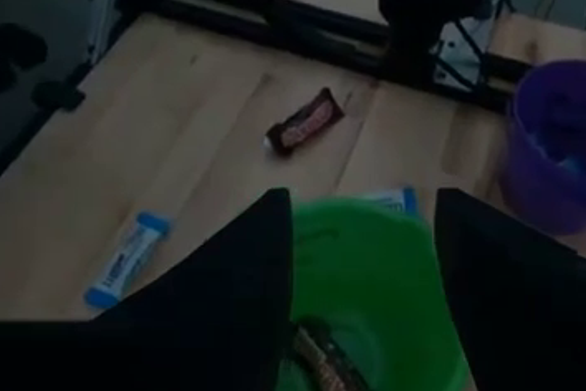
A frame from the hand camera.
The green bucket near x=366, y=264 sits three hundred thirty-seven millimetres from the gripper's fingertips.
